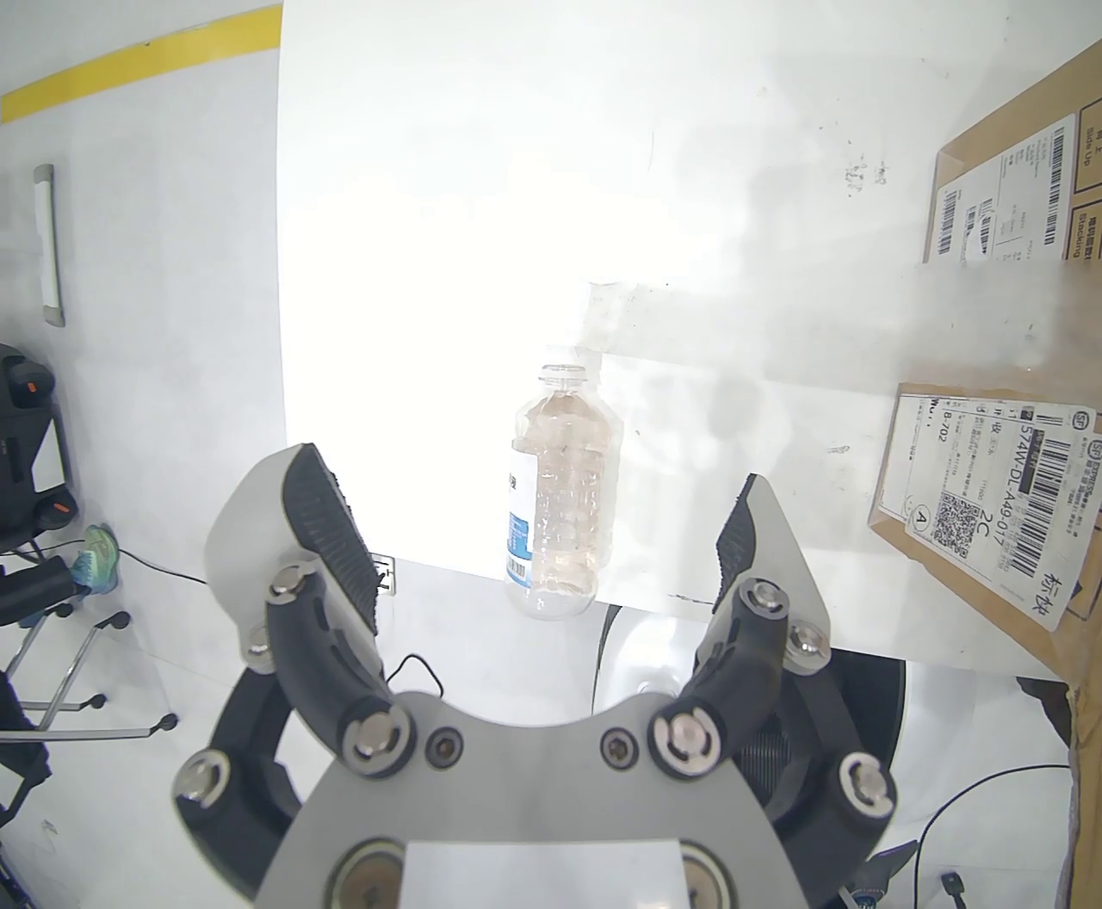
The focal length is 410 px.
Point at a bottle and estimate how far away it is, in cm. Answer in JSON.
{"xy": [564, 434], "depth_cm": 26.0}
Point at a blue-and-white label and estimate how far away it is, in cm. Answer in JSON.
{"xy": [522, 465], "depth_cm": 25.7}
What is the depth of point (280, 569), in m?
0.086
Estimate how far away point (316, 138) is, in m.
0.292
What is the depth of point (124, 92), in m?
0.946
